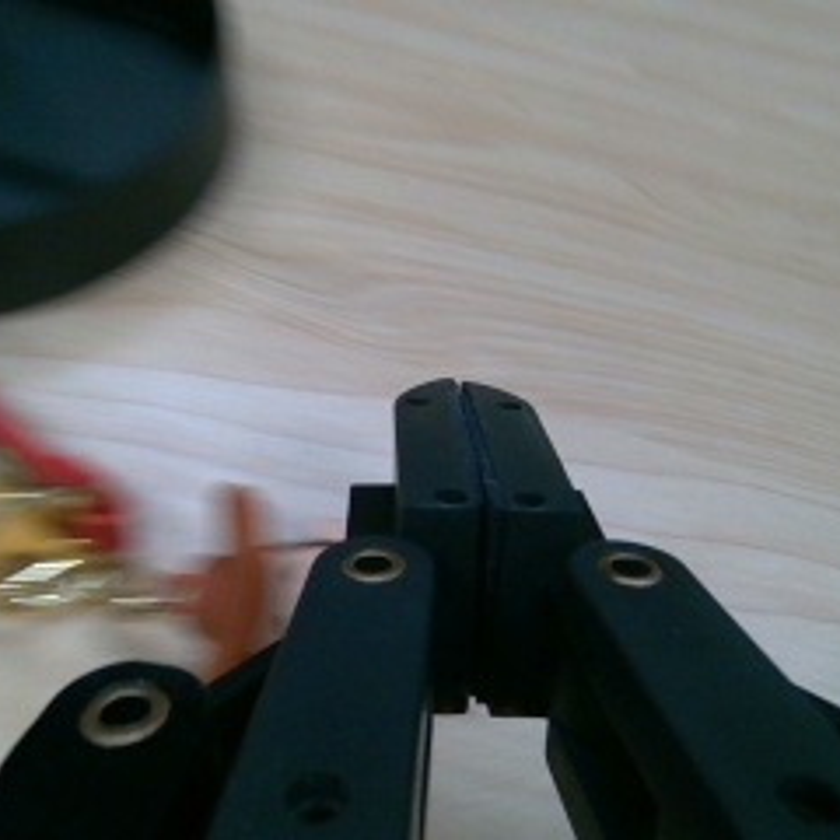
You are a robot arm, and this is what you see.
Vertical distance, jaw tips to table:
2.1 inches
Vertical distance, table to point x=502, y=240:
0.0 inches
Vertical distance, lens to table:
6.0 inches
